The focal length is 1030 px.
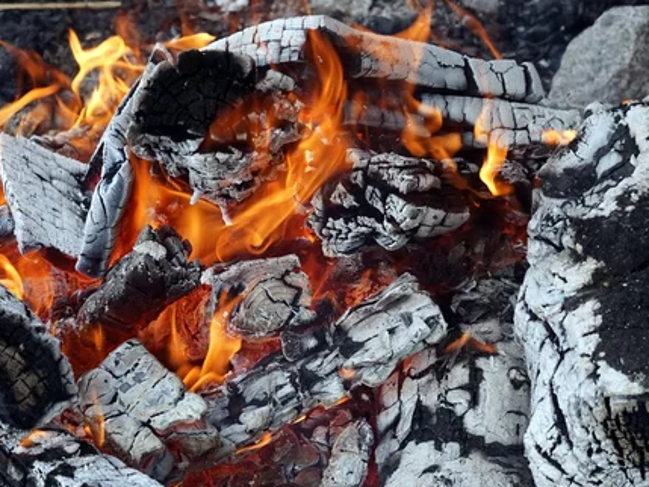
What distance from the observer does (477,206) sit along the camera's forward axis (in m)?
2.70

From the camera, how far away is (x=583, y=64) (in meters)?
3.59

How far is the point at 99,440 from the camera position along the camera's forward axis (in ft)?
7.77

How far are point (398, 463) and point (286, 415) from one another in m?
0.31

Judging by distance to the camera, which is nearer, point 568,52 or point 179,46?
point 179,46

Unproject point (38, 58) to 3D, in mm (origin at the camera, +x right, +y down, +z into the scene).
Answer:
(-1155, -749, 4160)

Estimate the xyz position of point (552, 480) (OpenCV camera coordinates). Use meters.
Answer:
(0.46, 0.47, 2.05)

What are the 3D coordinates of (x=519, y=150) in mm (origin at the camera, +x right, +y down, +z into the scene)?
(493, -235, 2586)

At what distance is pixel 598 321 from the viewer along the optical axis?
78.7 inches

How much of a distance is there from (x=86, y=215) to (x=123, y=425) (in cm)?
68

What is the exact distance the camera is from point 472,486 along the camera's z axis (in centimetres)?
222

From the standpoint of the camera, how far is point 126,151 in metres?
2.62

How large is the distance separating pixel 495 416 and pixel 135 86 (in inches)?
46.4

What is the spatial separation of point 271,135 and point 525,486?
1.00 metres

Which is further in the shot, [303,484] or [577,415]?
[303,484]

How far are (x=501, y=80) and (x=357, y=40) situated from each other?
1.41 feet

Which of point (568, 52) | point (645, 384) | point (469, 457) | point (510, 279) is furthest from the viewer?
point (568, 52)

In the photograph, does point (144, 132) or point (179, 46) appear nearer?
point (144, 132)

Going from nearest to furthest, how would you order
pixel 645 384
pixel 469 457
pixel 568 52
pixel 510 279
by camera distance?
1. pixel 645 384
2. pixel 469 457
3. pixel 510 279
4. pixel 568 52

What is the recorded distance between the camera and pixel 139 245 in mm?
2526

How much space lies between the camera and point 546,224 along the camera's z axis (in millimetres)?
2244

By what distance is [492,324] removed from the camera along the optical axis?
255 cm

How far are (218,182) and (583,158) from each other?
2.86 feet
